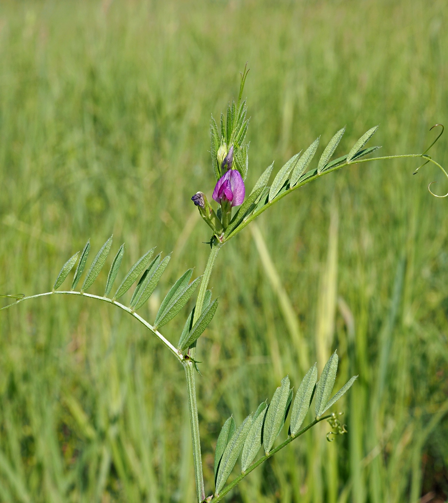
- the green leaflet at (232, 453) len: 2.6 cm
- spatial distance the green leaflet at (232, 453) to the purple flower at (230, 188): 8.1 cm
